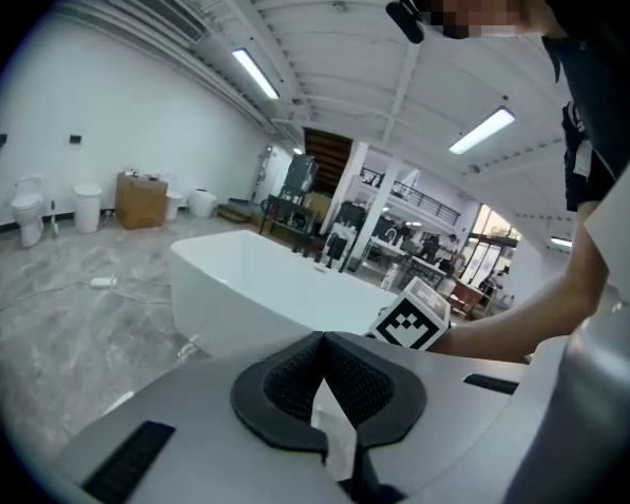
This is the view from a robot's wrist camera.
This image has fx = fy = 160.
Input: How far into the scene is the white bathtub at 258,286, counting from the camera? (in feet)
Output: 4.1 ft.
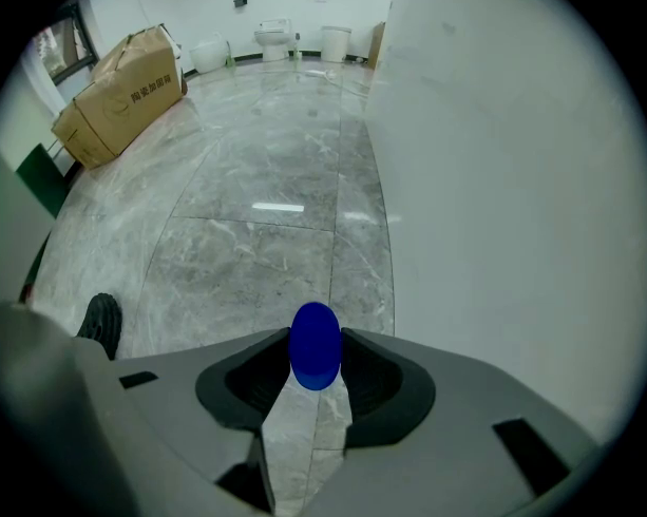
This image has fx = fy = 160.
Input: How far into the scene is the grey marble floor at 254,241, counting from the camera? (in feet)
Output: 0.9 ft.
